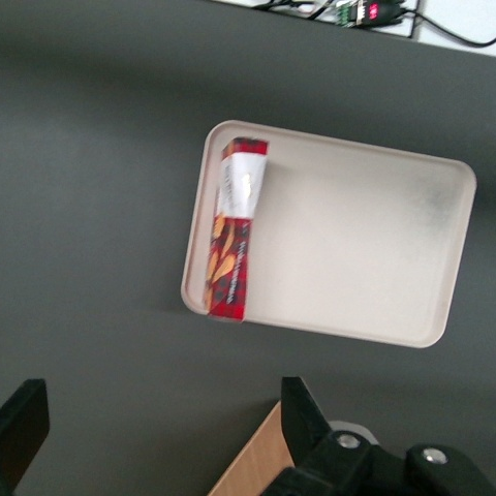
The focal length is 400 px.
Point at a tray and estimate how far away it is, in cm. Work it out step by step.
Position in the image: (361, 224)
Edges: (193, 213), (460, 257)
Span in pixels = √((460 − 193)² + (257 − 213)²) = 271 px
Real span ≈ 38.4 cm
Depth = focal length × real span ÷ span in pixels = 400 × 38.4 ÷ 271 = 56.7 cm
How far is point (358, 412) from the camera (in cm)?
58.2
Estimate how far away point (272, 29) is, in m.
0.539
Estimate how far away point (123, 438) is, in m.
0.582
